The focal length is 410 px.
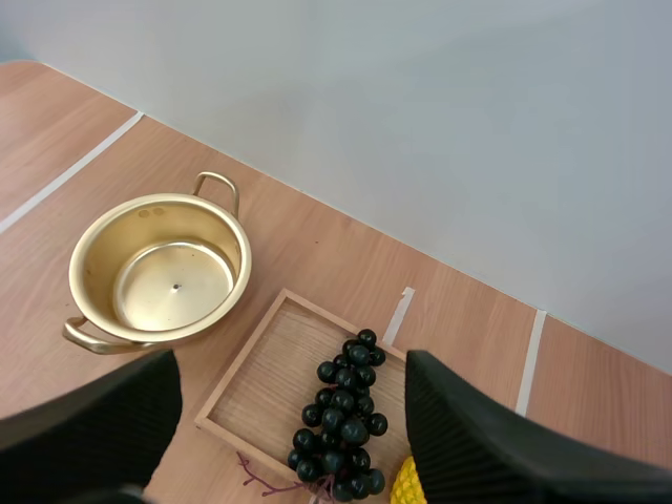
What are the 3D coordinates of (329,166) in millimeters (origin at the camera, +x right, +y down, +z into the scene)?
(-11, -109, 495)

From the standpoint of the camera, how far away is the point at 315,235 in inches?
20.60

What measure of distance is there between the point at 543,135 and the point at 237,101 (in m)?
0.334

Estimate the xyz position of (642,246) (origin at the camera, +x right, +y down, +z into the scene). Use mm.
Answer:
(290, -9, 384)

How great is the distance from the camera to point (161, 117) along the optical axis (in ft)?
1.880

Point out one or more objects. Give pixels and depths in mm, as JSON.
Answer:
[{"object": "tray", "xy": [268, 390], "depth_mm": 408}]

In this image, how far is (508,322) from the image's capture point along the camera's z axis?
1.642 ft

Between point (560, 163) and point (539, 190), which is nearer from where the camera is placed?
point (560, 163)

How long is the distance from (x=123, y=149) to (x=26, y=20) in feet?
0.708

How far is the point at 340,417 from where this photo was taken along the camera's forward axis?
1.159ft

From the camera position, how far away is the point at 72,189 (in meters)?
0.501

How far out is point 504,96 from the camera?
1.107ft

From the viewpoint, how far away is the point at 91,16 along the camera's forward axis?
48.2 centimetres

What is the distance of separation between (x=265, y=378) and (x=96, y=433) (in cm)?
34.8

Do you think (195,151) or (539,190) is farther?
(195,151)

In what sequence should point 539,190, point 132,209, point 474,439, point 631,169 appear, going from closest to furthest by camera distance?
point 474,439 < point 631,169 < point 539,190 < point 132,209

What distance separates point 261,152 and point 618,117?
38.8 centimetres

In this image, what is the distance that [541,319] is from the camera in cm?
51.1
